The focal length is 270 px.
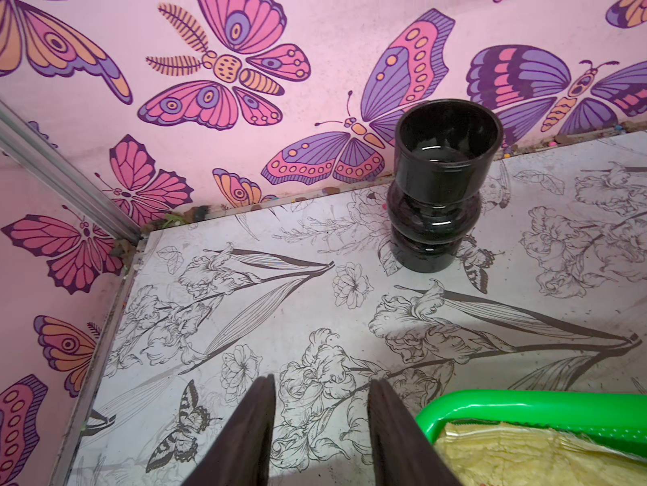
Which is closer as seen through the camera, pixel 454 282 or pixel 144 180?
pixel 454 282

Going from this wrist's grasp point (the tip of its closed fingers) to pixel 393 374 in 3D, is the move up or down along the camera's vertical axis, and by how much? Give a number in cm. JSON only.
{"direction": "down", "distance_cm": 9.0}

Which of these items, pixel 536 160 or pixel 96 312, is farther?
pixel 96 312

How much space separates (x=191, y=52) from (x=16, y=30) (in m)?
0.19

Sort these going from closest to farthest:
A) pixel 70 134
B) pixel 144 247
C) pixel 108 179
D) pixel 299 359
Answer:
pixel 299 359 < pixel 70 134 < pixel 108 179 < pixel 144 247

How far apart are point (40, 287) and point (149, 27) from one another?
0.36 m

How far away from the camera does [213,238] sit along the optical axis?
47.0 centimetres

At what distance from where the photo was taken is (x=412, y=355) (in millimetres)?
317

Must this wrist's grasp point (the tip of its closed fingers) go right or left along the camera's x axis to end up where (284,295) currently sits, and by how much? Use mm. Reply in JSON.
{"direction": "left", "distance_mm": 55}

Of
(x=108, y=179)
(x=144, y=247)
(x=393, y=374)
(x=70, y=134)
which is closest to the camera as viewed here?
(x=393, y=374)

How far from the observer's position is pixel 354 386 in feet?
1.02

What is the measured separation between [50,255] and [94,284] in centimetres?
8.0

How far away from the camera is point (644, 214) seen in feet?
1.15

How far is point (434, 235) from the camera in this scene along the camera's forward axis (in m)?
0.30

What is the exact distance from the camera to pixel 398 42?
1.113ft

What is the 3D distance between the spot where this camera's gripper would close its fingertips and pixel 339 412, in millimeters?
241

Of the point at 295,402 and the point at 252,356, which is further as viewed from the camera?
the point at 252,356

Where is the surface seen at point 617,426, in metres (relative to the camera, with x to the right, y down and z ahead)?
(0.204, 0.118, 0.190)

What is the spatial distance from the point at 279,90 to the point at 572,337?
0.45 meters

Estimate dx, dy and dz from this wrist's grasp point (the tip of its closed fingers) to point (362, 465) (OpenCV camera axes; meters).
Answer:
(0.040, 0.159, 0.178)

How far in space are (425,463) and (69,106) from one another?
532mm

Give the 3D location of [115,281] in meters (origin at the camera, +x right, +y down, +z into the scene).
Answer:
(-0.390, 0.067, 0.512)

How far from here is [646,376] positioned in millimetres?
270

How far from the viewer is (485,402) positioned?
205 millimetres

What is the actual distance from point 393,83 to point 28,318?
0.58 m

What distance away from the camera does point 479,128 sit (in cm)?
25.7

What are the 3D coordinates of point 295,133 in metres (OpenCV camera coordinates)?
(-0.044, -0.161, 0.425)
